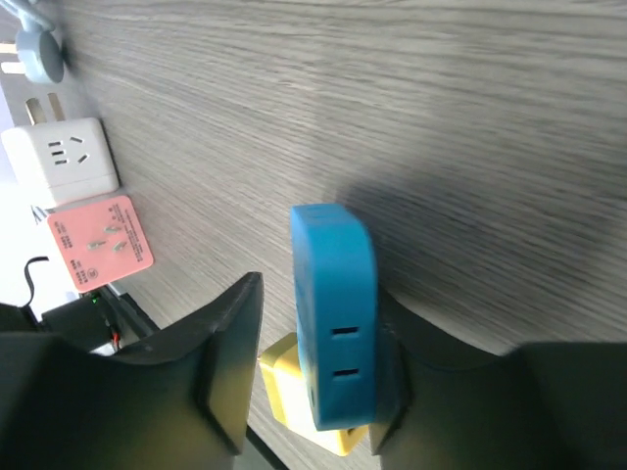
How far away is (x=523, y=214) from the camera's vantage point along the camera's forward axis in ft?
0.33

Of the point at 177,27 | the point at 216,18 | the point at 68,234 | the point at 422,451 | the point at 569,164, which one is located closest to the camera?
the point at 422,451

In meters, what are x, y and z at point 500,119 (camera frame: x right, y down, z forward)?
(0.048, -0.029, 0.098)

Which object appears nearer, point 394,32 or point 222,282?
point 394,32

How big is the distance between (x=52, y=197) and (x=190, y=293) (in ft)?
0.38

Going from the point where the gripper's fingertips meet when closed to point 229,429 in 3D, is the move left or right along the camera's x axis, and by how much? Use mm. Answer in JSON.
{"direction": "left", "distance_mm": 18}

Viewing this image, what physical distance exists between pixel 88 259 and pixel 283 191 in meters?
0.19

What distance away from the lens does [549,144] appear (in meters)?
0.09

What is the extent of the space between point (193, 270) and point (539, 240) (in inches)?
8.58

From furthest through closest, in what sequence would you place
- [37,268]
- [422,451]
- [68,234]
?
[37,268], [68,234], [422,451]

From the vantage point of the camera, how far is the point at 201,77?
0.18 metres

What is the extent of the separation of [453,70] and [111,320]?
1.481 feet

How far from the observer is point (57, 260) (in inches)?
11.03

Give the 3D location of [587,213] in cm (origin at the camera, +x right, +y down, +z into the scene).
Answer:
(6.6, -0.5, 9.2)

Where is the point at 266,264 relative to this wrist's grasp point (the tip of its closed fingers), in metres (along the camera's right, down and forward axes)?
(-0.022, -0.002, 0.048)

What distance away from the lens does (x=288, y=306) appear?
7.74 inches

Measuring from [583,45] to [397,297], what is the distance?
93 millimetres

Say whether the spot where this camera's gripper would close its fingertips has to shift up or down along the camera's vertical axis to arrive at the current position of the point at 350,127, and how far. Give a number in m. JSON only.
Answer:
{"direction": "up", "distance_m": 0.055}

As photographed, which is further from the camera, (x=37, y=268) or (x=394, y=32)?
(x=37, y=268)

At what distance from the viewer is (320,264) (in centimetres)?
10.0

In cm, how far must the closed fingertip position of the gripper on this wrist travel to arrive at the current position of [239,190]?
6.8

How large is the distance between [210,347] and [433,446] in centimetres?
4.5

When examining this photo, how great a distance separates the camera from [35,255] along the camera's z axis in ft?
2.19

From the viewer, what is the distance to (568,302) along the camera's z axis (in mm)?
101

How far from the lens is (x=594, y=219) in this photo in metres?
0.09

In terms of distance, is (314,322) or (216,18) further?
(216,18)

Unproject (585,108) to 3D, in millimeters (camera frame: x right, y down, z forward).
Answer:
(61, -28, 85)
